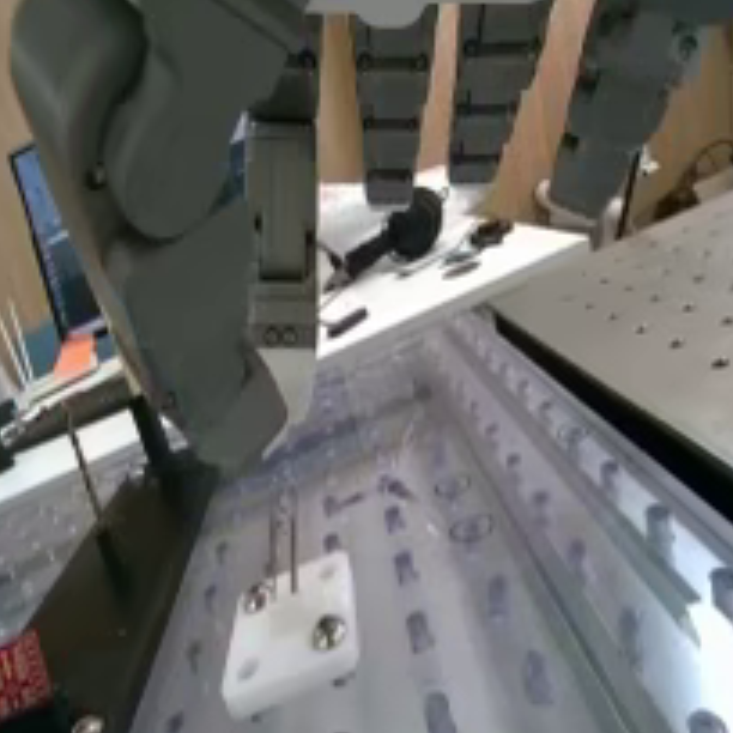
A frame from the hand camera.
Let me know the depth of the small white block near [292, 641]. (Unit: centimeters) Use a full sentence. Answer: Relative to the camera, the small white block near [292, 641] sits at a depth of 14.6 cm.
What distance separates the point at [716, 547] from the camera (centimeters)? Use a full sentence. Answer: From where the picture was taken, the point at [716, 547] is about 13.0 cm away.
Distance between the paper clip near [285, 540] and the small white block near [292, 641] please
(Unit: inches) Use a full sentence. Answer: The Euclidean distance from the paper clip near [285, 540] to the small white block near [292, 641] measures 2.4 in.
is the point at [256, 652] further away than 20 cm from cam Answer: nope
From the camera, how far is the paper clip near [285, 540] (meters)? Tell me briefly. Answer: The depth of the paper clip near [285, 540] is 0.204 m.
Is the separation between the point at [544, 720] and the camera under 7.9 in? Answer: yep
